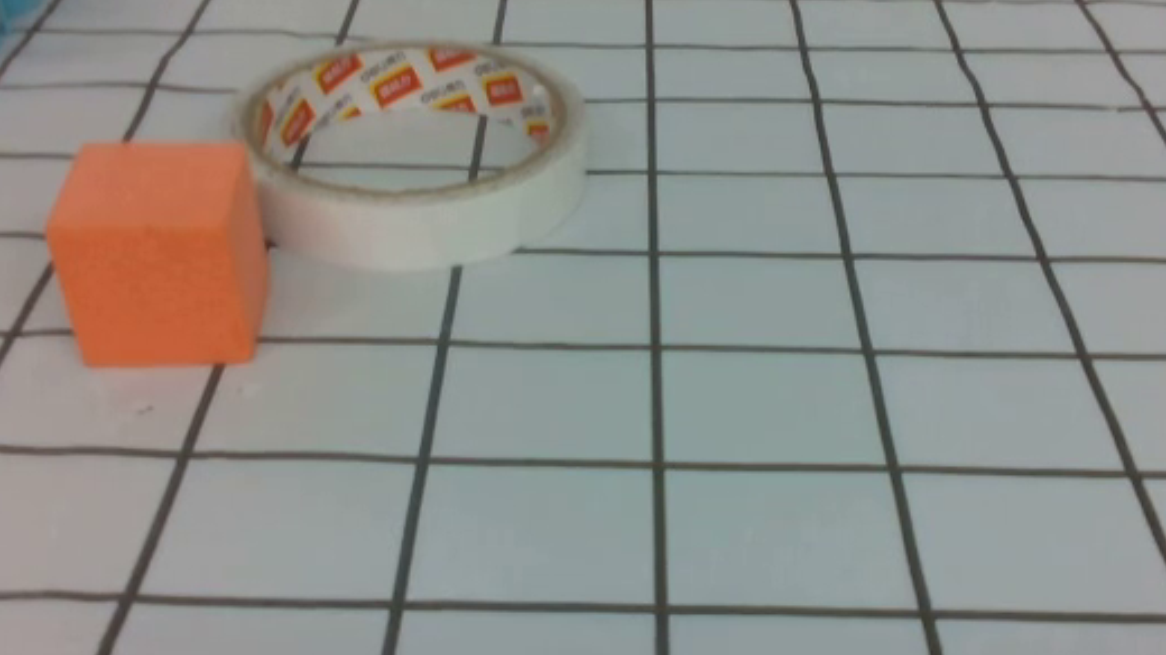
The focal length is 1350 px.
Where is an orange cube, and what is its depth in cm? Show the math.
Pixel: (158, 252)
Opposite edges: (155, 145), (159, 367)
Apparent size = √((159 - 155)² + (367 - 145)²) = 222 px
True size ≈ 4.6 cm
Distance = focal length × true size / apparent size = 1350 × 4.6 / 222 = 28.0 cm
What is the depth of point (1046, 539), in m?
0.255
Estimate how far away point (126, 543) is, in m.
0.246
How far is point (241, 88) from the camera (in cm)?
37.3
